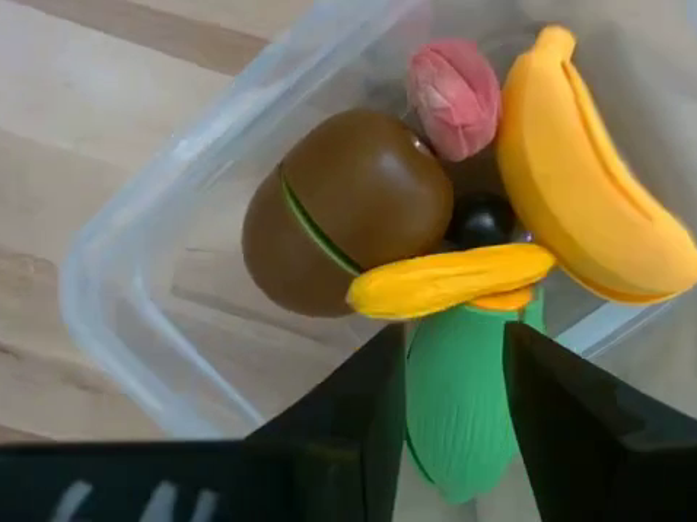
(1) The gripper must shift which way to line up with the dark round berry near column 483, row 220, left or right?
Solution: right
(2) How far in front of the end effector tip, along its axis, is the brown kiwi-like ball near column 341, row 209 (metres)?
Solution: 0.027 metres
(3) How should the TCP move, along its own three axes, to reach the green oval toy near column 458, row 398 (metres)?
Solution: 0.002 metres to the right, 0.035 metres down, 0.025 metres forward
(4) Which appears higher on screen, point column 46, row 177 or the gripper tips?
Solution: point column 46, row 177
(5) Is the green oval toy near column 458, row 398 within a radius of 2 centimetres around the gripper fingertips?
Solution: no
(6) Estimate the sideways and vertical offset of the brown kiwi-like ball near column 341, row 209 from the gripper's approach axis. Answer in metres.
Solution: 0.030 metres to the left, 0.024 metres up
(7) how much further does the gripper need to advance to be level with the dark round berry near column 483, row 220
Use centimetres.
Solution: 4.8 centimetres
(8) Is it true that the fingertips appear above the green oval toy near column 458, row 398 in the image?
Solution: yes
